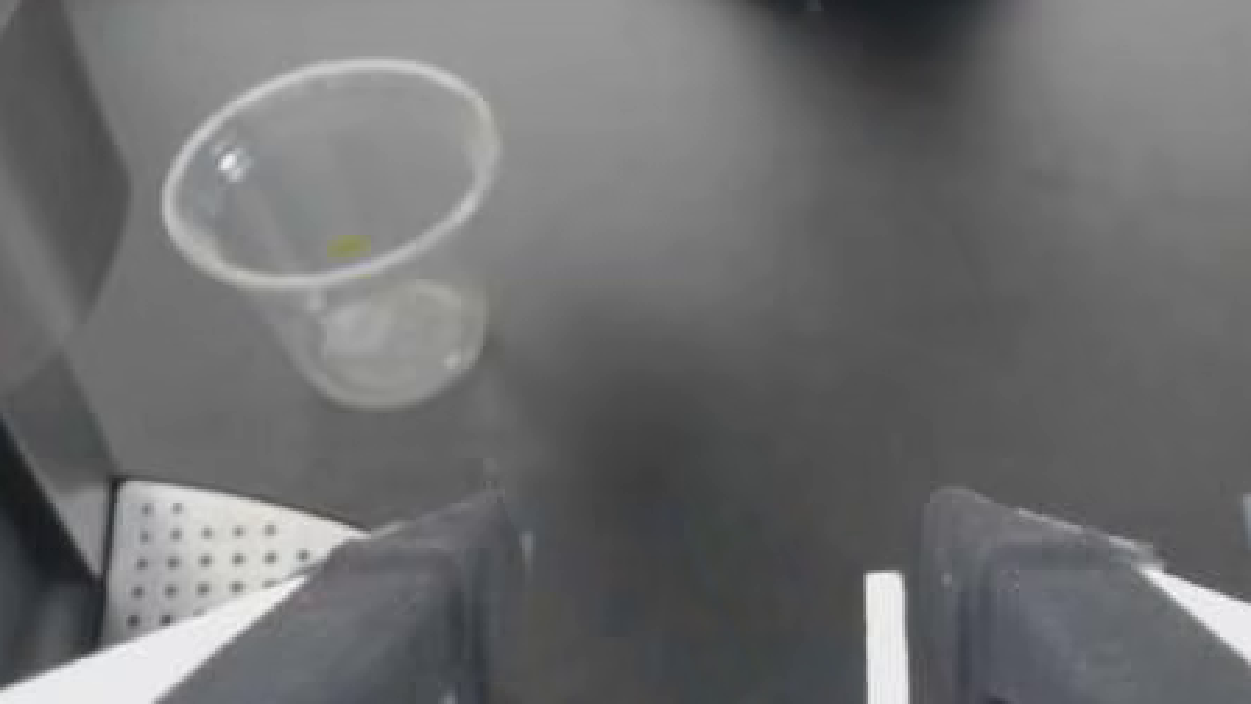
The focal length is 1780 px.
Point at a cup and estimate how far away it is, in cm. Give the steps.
Position in the image: (328, 194)
Endpoints: (316, 387), (338, 63)
Apparent span = sqrt((338 - 316)^2 + (387 - 63)^2) = 325 px
True span ≈ 9.4 cm
Depth = focal length * true span / apparent span = 1780 * 9.4 / 325 = 51.5 cm
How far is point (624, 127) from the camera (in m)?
0.590
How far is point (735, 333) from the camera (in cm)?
52.7
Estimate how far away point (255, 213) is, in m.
0.516
